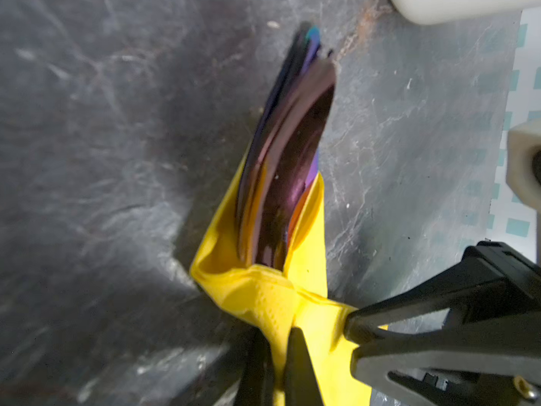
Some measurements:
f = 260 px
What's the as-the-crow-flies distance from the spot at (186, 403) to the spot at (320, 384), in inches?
~2.7 in

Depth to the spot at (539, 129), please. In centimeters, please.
~9.0 cm

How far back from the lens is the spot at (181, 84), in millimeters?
~63 mm

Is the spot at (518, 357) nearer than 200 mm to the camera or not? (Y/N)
Y

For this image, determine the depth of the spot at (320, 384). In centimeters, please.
~12.3 cm

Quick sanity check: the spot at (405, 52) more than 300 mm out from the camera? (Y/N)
N

